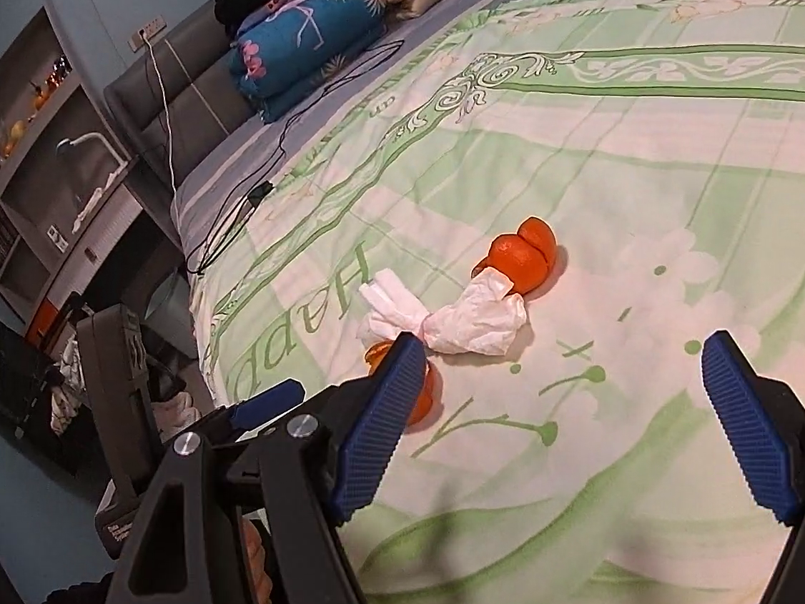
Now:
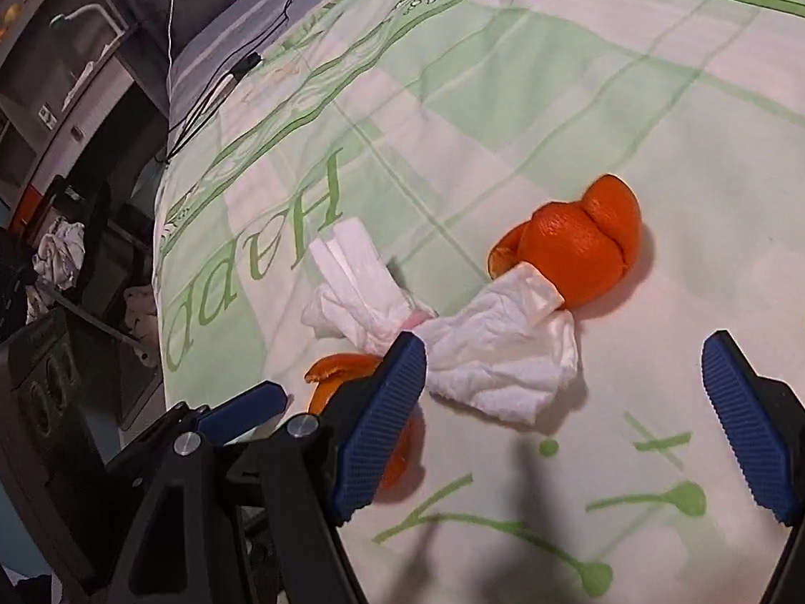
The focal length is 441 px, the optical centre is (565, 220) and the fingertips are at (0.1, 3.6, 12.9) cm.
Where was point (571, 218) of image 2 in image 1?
[512, 241]
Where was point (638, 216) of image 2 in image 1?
[553, 238]
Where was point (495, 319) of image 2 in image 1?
[477, 297]
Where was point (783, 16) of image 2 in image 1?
[651, 99]
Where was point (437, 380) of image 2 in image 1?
[447, 337]
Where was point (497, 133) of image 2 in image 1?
[470, 214]
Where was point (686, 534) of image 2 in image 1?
[595, 392]
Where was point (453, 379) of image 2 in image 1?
[456, 333]
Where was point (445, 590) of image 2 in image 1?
[459, 473]
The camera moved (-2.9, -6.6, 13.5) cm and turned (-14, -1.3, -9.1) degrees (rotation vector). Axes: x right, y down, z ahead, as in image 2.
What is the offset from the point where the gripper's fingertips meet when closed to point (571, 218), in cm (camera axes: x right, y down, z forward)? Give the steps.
In image 1: (512, 241)
Lens distortion: small
Without the rotation = (512, 241) rotated by (14, 1.3, 9.1) degrees = (527, 125)
Parallax in y = 125 − 218 = -93 px
Pixels from centre = 125 − 220 = -95 px
Depth = (focal length × move down − pixels from centre × move ahead) ÷ parallax = (441 × (-6.6) − (-95) × 13.5) ÷ (-93) = (-2910.6 − (-1282.5)) ÷ (-93) = -1628.1 ÷ (-93) = 17.5 cm
Right of the camera = (x − centre x) × depth ÷ focal length = (571 − 565) × 17.5 ÷ 441 = 0.2 cm
Down from the camera = (y − centre y) × depth ÷ focal length = (218 − 220) × 17.5 ÷ 441 = -0.1 cm
From the fingertips = (right, down, depth) − fingertips = (0.2, -0.1, 17.5) − (0.1, 3.6, 12.9) = (0.1, -3.7, 4.6) cm
Is that point where the fingertips would close? no
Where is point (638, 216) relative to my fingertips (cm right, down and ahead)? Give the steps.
In image 1: (553, 238)
Lens distortion: small
Without the rotation = (553, 238) rotated by (14, 1.3, 9.1) degrees = (569, 128)
Parallax in y = 128 − 216 = -88 px
Pixels from centre = 128 − 220 = -92 px
Depth = (focal length × move down − pixels from centre × move ahead) ÷ parallax = (441 × (-6.6) − (-92) × 13.5) ÷ (-88) = (-2910.6 − (-1242)) ÷ (-88) = -1668.6 ÷ (-88) = 19.0 cm
Right of the camera = (x − centre x) × depth ÷ focal length = (638 − 565) × 19.0 ÷ 441 = 3.1 cm
Down from the camera = (y − centre y) × depth ÷ focal length = (216 − 220) × 19.0 ÷ 441 = -0.2 cm
From the fingertips = (right, down, depth) − fingertips = (3.1, -0.2, 19.0) − (0.1, 3.6, 12.9) = (3.0, -3.8, 6.1) cm
Is that point where the fingertips would close? no
